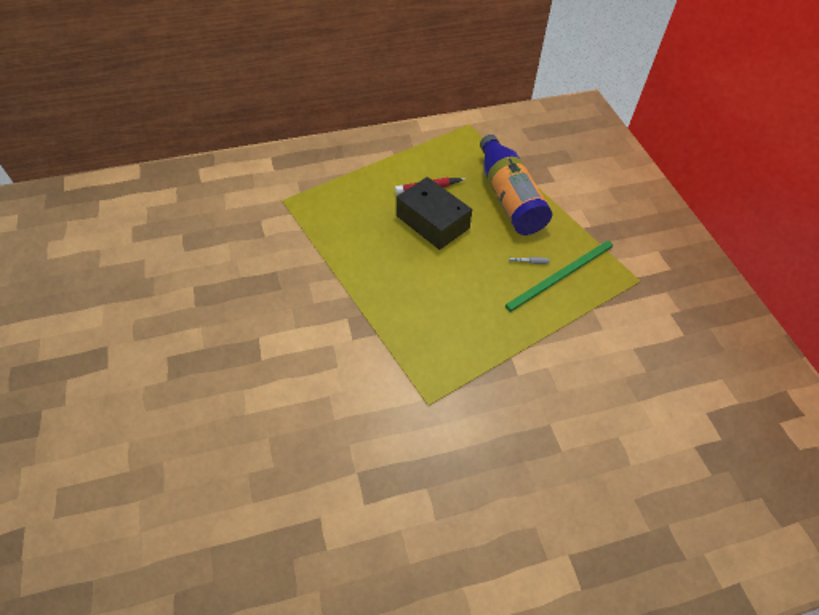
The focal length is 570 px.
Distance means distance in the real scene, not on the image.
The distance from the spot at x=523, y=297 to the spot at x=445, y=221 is 15.3 cm.
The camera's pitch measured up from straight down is 35 deg.
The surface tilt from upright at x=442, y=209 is 90 deg.
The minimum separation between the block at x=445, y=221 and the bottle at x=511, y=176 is 5.3 cm.
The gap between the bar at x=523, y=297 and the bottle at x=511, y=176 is 7.0 cm.
